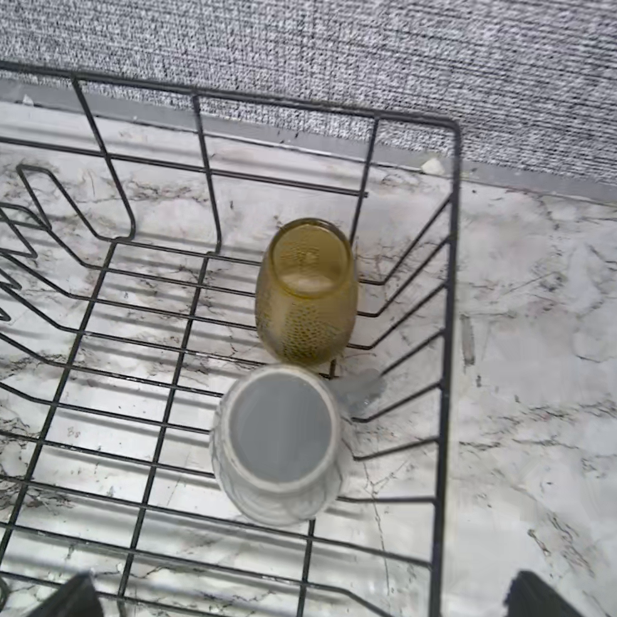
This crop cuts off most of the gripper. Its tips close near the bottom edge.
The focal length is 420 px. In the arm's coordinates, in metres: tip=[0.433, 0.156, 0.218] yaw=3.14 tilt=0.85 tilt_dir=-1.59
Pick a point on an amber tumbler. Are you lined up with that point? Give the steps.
Amber tumbler: pixel (308, 267)
Where the gripper would land if it went straight down: (292, 562)
Error right in the picture: about 0.008 m
Error up in the picture: about 0.145 m
Picture right, in the arm's axes = (cos(yaw), sin(yaw)) = (cos(3.14), sin(3.14)) = (-1.000, 0.002)
Picture up, in the arm's axes = (-sin(yaw), cos(yaw)) = (-0.002, -1.000)
Move = error right * picture right + error up * picture up = 0.008 * (-1.000, 0.002) + 0.145 * (-0.002, -1.000) = (-0.008, -0.145) m
Target = tip + move = (0.433, 0.156) + (-0.008, -0.145) = (0.425, 0.011) m
Length of the move = sqrt((-0.008)^2 + (-0.145)^2) = 0.145 m
Lined up (within 0.02 m)? 0.145 >= 0.02, so no
